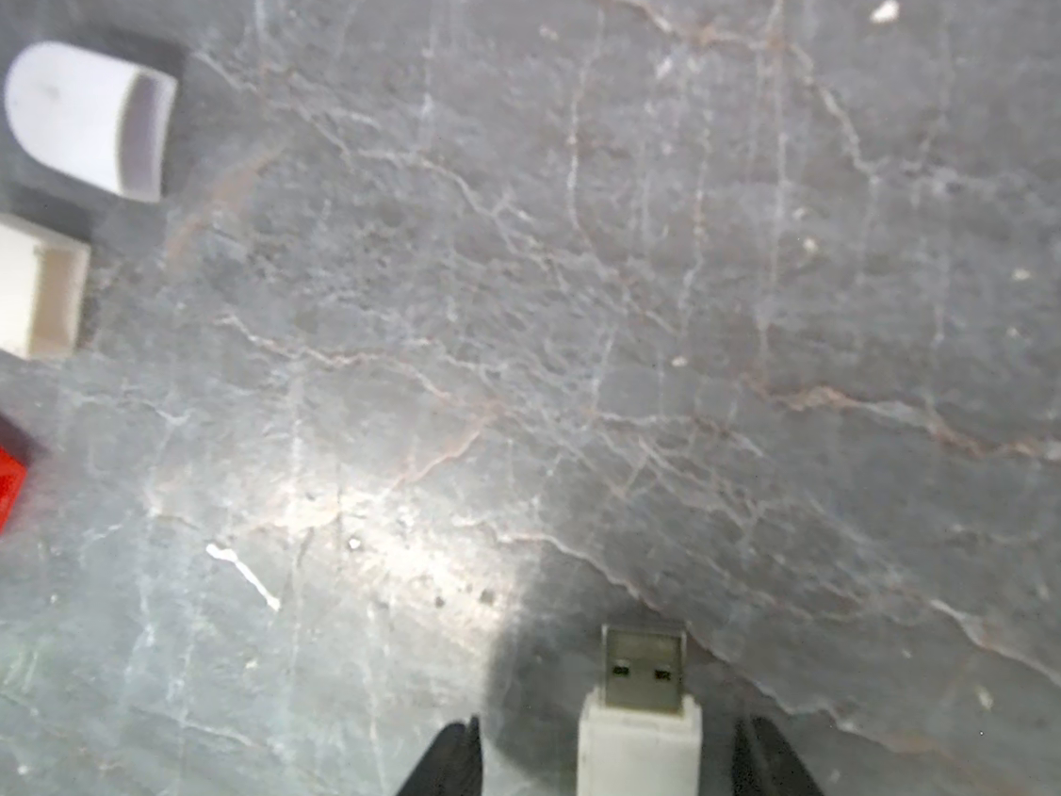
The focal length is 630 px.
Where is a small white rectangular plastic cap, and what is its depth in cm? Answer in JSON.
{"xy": [19, 265], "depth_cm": 9.5}
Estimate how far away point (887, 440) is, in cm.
8.7
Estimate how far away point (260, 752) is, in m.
0.110
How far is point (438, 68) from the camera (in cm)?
8.9
